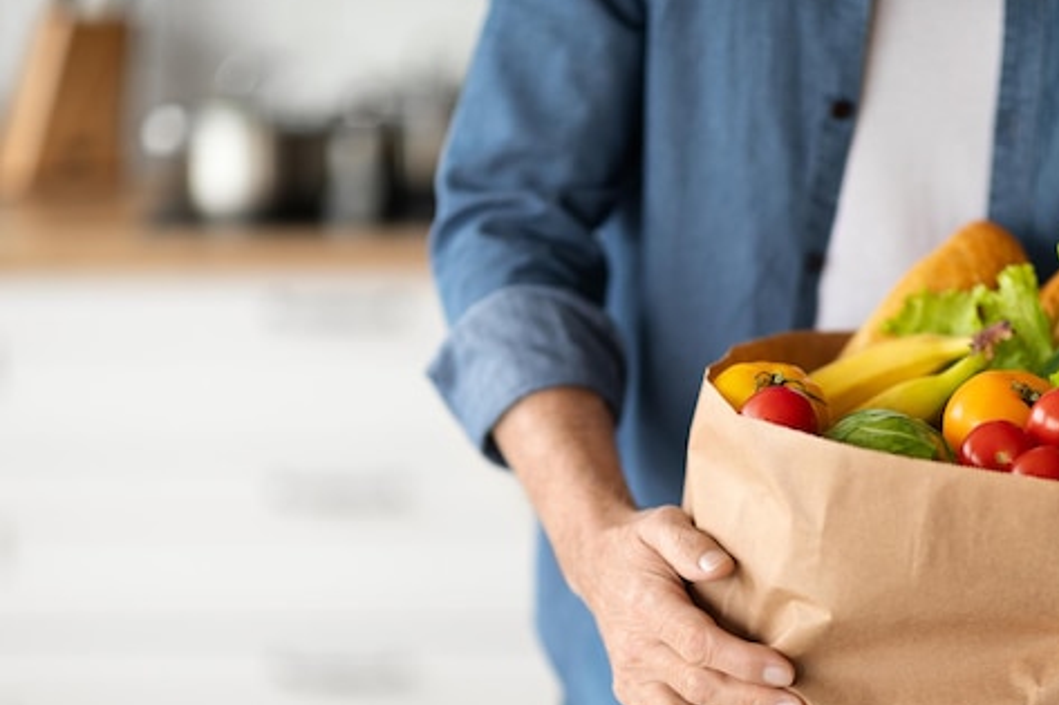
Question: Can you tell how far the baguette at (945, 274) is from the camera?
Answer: 192.7 centimeters

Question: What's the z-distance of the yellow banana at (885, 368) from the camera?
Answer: 179.8 centimeters

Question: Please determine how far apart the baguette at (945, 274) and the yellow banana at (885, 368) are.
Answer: 15.2 centimeters

